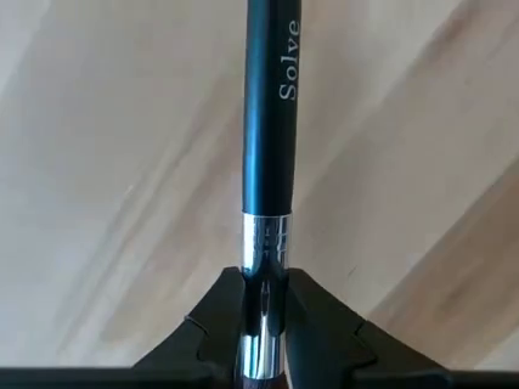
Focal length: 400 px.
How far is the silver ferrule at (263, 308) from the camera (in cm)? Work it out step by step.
True span ≈ 3.9 cm
Endpoints: (262, 378), (266, 217)
Apparent span = sqrt((266 - 262)^2 + (378 - 217)^2) = 161 px
Depth = focal length * true span / apparent span = 400 * 3.9 / 161 = 9.7 cm
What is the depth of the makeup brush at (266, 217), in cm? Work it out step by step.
True span ≈ 1.1 cm
Endpoints: (243, 217), (289, 218)
Apparent span = sqrt((289 - 243)^2 + (218 - 217)^2) = 46 px
Depth = focal length * true span / apparent span = 400 * 1.1 / 46 = 9.6 cm
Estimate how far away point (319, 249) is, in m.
0.123
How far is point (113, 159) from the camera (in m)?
0.116
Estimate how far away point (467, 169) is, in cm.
11.5
